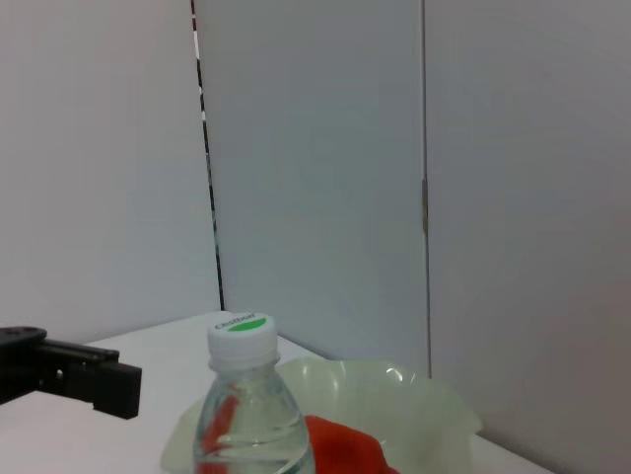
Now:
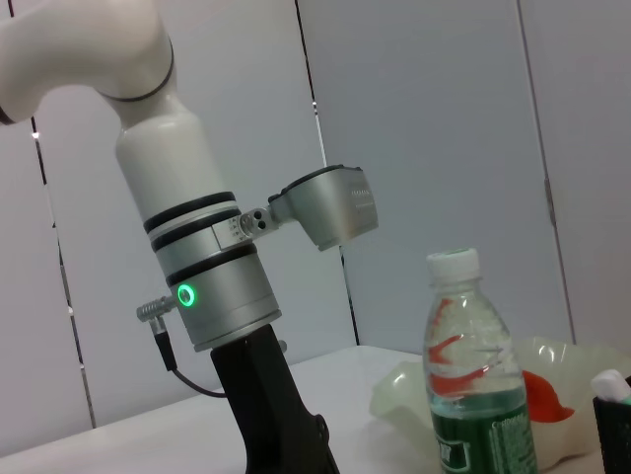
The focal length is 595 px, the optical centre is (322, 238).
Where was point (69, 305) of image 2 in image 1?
out of view
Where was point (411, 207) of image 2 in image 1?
[286, 175]
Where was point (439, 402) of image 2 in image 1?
out of view
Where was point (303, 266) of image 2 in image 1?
[165, 218]
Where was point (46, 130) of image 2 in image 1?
out of view
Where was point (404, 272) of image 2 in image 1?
[273, 243]
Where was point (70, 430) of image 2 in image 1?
out of view
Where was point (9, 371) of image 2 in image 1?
out of view
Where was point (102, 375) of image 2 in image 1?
out of view
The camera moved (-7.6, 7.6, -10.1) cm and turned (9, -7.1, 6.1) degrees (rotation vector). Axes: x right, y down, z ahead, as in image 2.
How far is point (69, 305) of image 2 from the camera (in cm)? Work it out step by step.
Match in image 1: out of view, so can't triangulate
Estimated depth ≈ 78.7 cm
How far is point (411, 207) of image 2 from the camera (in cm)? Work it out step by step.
Match in image 1: (286, 175)
Lens distortion: small
Corrected for the turn = (286, 175) rotated by (-9, 7.1, -6.1) degrees = (358, 269)
Disparity in y = 269 - 207 = 62 px
Pixels from centre = 269 - 238 = 31 px
Depth = (focal length * move down - pixels from centre * move ahead) / disparity = (595 * 7.6 - 31 * (-10.1)) / 62 = (4522 - (-313.1)) / 62 = 4835.1 / 62 = 78.0 cm
